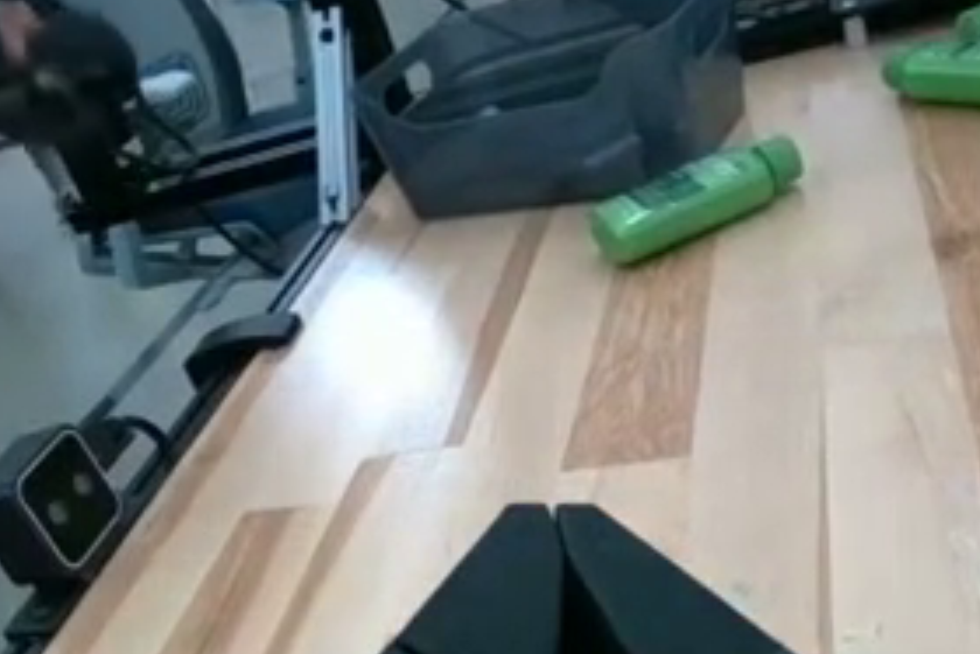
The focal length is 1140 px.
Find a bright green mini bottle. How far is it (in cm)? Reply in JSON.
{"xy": [719, 187], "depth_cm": 51.6}
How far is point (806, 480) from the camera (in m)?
0.354
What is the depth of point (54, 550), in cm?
42.7
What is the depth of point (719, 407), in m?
0.406
